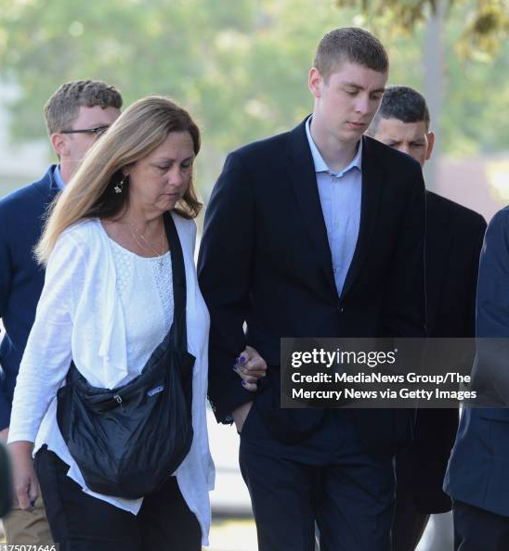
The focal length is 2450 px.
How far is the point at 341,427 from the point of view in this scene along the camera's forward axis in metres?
8.29

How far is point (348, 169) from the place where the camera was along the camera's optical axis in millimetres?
8415

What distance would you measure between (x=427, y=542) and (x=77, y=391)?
6.42m

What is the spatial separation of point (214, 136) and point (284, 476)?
4434cm

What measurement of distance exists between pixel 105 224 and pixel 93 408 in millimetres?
689

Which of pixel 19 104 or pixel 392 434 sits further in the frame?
pixel 19 104

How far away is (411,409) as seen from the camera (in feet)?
28.4

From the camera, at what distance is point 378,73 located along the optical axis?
8.17 m

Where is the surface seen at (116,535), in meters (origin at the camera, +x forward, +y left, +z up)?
(7.42, 0.42, -0.79)

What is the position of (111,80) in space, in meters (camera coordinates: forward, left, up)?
(50.72, 2.95, 4.05)

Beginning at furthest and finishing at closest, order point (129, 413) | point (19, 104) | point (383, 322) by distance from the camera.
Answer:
1. point (19, 104)
2. point (383, 322)
3. point (129, 413)

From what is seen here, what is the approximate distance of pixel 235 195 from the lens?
326 inches

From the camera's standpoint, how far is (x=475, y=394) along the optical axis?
820cm

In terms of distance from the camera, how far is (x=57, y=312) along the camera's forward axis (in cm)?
750

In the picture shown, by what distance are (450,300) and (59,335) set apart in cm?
238

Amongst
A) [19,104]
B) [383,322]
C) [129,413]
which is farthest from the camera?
[19,104]

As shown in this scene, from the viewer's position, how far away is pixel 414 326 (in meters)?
8.69

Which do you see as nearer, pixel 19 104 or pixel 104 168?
pixel 104 168

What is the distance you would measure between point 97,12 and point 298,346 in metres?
40.1

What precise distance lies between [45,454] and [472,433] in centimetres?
153

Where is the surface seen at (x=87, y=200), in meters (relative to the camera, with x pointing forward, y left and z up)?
(7.74, 0.53, 0.24)

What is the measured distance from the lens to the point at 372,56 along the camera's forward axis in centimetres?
816
